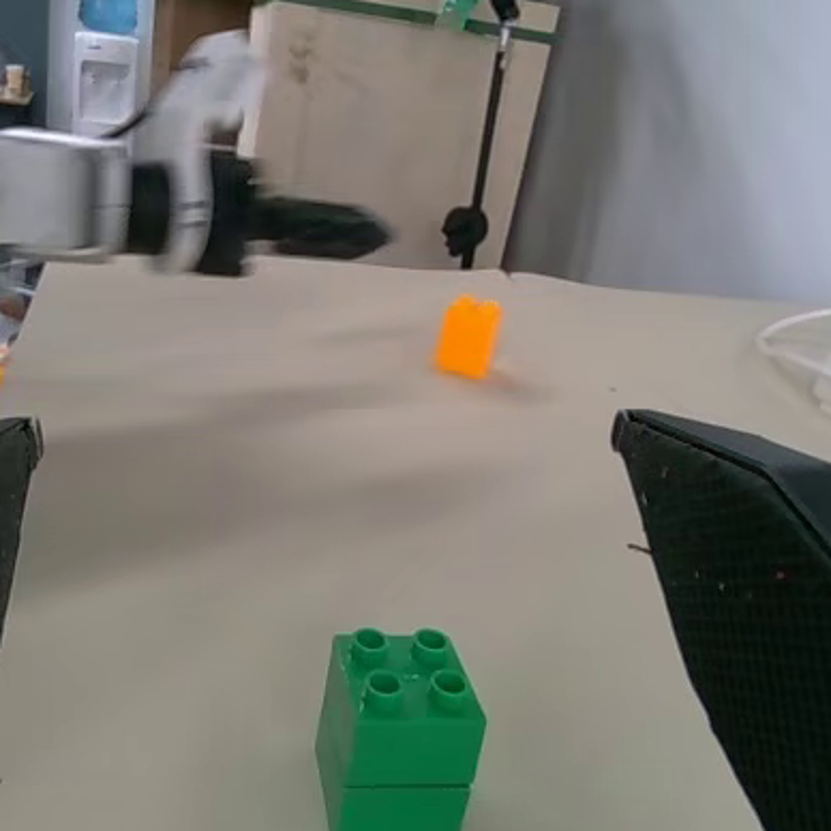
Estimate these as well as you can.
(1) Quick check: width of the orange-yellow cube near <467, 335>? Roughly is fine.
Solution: 4 cm.
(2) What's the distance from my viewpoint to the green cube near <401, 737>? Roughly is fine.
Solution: 20 cm.
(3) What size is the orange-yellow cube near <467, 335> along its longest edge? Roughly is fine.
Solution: 5 cm.
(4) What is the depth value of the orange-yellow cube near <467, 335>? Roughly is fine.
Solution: 54 cm.
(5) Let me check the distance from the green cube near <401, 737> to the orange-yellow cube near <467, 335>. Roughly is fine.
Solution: 36 cm.
